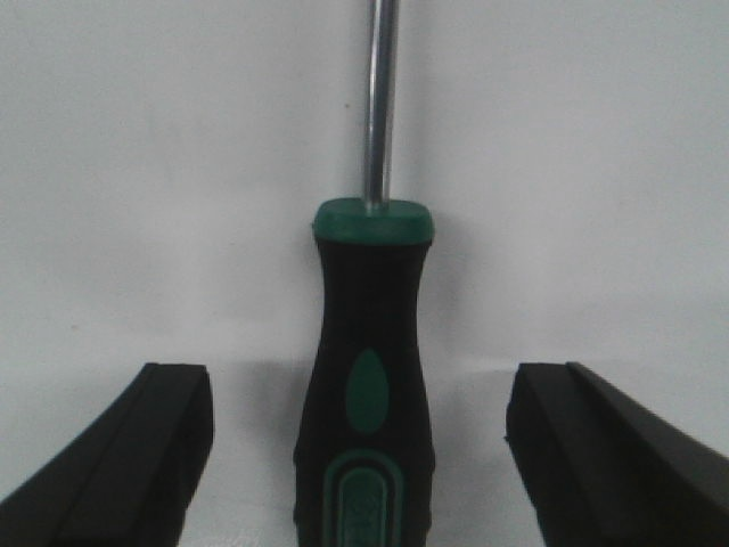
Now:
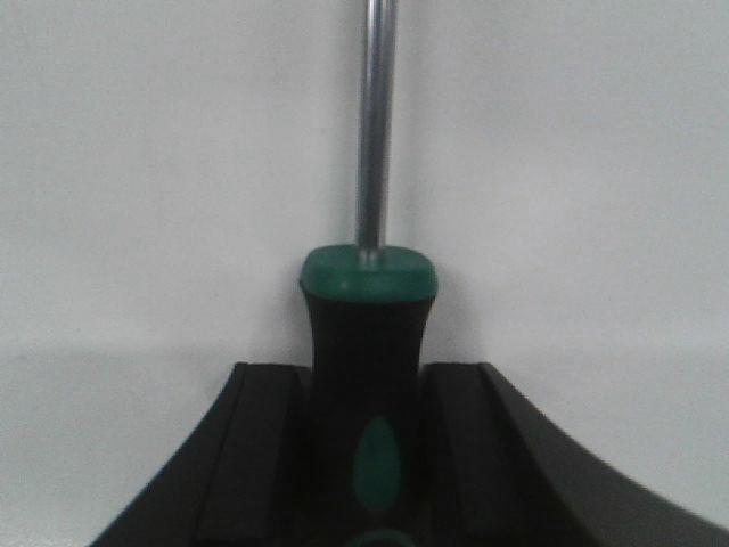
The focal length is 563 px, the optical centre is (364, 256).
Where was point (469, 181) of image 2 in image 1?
[450, 106]
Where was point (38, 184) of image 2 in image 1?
[66, 174]
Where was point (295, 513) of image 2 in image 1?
on the gripper
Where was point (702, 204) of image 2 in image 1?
[678, 90]
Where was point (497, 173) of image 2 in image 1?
[474, 94]
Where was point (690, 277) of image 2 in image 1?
[679, 164]
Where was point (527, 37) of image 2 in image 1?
out of view
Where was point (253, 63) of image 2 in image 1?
[233, 30]
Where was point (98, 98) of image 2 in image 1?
[105, 88]
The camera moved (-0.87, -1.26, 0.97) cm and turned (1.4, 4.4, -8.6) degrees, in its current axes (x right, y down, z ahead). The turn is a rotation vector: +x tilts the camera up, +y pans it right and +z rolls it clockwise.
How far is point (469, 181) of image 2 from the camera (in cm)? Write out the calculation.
Match in image 1: (450, 106)
Lens distortion: small
Without the rotation = (450, 106) rotated by (-1.4, -4.4, 8.6) degrees = (426, 133)
Shift in y = 133 - 181 = -48 px
Pixels from centre = 133 - 256 = -123 px
Depth = (focal length * move down - pixels from centre * move ahead) / shift = (563 * (-1.26) - (-123) * 0.97) / (-48) = (-709.38 - (-119.31)) / (-48) = -590.07 / (-48) = 12.3 cm
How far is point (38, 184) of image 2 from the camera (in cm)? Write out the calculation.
Match in image 1: (66, 174)
Lens distortion: small
Without the rotation = (66, 174) rotated by (-1.4, -4.4, 8.6) degrees = (25, 136)
Shift in y = 136 - 184 = -48 px
Pixels from centre = 136 - 256 = -120 px
Depth = (focal length * move down - pixels from centre * move ahead) / shift = (563 * (-1.26) - (-120) * 0.97) / (-48) = (-709.38 - (-116.4)) / (-48) = -592.98 / (-48) = 12.4 cm
